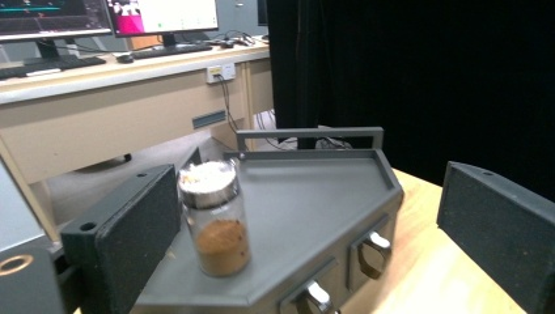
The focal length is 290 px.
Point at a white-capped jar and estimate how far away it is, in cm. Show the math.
Position in the image: (208, 182)
Edge pixels: (189, 224), (244, 213)
Apparent size = sqrt((244 - 189)^2 + (224 - 213)^2) = 56 px
Physical size ≈ 5.3 cm
Depth = focal length * physical size / apparent size = 290 * 5.3 / 56 = 27.4 cm
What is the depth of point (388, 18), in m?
1.238
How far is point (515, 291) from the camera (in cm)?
7.3
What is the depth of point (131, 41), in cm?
203.8
